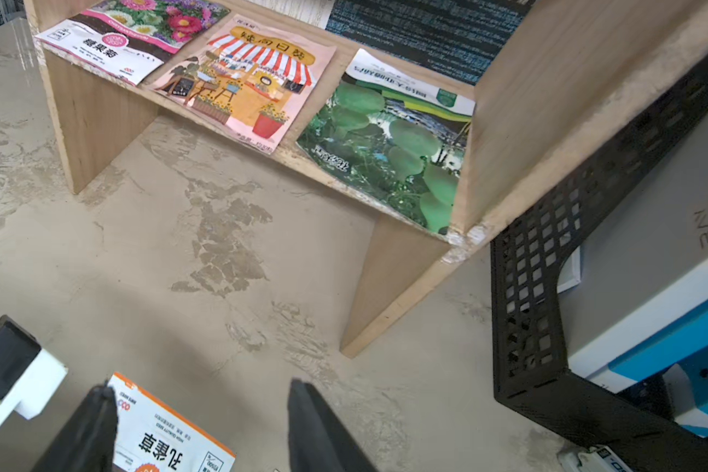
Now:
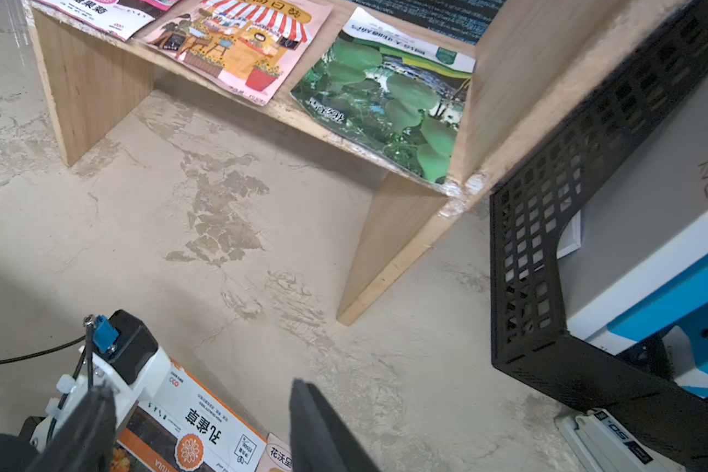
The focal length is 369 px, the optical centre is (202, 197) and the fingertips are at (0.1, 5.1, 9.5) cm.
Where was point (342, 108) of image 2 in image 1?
[347, 156]
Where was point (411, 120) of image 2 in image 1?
[414, 168]
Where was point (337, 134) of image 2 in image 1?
[342, 182]
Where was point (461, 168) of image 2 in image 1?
[463, 217]
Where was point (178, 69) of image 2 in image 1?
[187, 114]
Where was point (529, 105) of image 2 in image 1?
[529, 166]
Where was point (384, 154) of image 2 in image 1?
[388, 203]
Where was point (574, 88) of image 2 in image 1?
[572, 154]
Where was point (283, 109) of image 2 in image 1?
[289, 155]
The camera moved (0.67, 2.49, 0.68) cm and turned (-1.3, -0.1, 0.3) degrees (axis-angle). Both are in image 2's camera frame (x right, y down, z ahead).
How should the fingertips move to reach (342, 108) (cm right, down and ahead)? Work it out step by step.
Match in image 1: (347, 156)
Lens distortion: small, but non-square pixels can throw off triangulation
Estimated depth ~ 27.3 cm
Right of the camera ~ 10.4 cm
Down from the camera ~ -6.1 cm
Offset = (right, down, depth) - fingertips = (10.4, -6.1, 27.3) - (0.1, 5.1, 9.5) = (10.3, -11.2, 17.8) cm
Between the fingers? no
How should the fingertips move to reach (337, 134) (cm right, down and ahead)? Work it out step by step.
Match in image 1: (342, 182)
Lens distortion: small, but non-square pixels can throw off triangulation
Estimated depth ~ 26.3 cm
Right of the camera ~ 9.6 cm
Down from the camera ~ -4.1 cm
Offset = (right, down, depth) - fingertips = (9.6, -4.1, 26.3) - (0.1, 5.1, 9.5) = (9.5, -9.2, 16.8) cm
Between the fingers? no
